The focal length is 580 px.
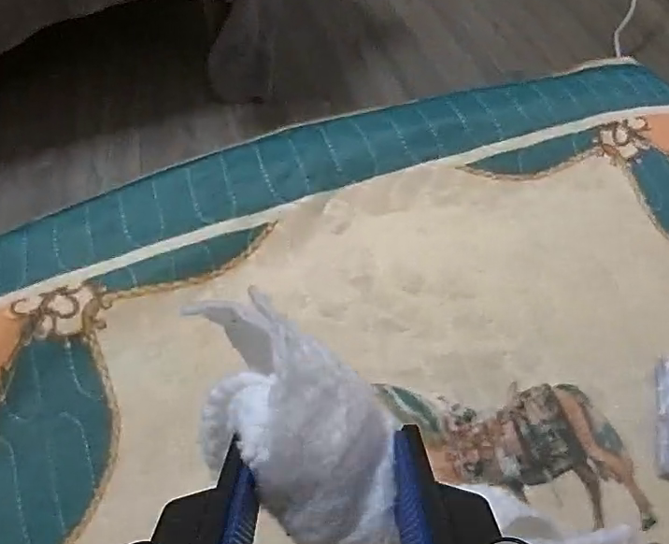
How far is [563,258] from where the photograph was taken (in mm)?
271

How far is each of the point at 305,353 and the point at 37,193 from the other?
24.32 inches

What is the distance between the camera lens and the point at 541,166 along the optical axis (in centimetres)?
29.8

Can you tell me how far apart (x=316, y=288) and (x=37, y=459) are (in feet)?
0.490

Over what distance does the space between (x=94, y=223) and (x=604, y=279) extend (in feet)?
0.847

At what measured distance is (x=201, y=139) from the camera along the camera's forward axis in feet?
2.146

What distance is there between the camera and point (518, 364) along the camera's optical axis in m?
0.243

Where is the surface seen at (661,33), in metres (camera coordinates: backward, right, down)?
(-0.810, 0.556, -0.417)

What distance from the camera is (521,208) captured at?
11.25 inches

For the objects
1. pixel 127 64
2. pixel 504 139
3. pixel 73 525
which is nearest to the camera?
pixel 73 525

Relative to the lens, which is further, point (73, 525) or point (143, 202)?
point (143, 202)

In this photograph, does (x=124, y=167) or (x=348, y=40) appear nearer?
(x=124, y=167)

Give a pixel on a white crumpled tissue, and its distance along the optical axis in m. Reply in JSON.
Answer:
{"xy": [320, 449], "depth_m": 0.113}

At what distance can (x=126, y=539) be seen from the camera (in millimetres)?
202

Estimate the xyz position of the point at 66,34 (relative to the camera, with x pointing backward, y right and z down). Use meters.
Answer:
(-0.816, -0.436, -0.397)

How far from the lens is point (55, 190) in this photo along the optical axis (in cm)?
61.9

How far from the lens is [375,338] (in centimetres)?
25.2

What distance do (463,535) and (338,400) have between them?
43 mm
